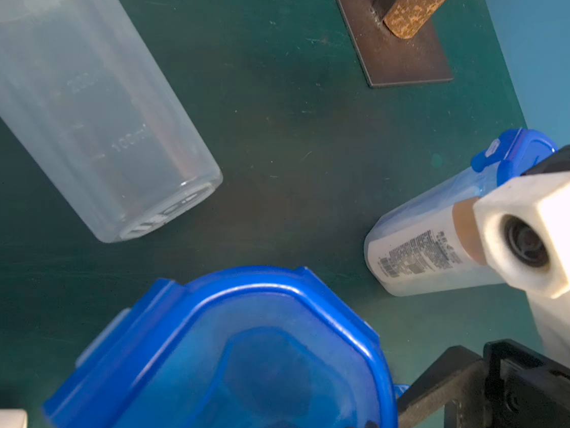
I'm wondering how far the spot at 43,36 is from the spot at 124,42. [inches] Around 1.1 inches, point to point.
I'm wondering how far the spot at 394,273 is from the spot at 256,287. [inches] Around 7.4 inches, point to point.
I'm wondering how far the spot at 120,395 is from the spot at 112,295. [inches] Around 5.6 inches, point to point.
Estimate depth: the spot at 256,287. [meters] The depth is 0.089 meters.
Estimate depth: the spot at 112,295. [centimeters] 20.9 centimeters or so.
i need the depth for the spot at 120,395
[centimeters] Looks like 7.9 centimeters.
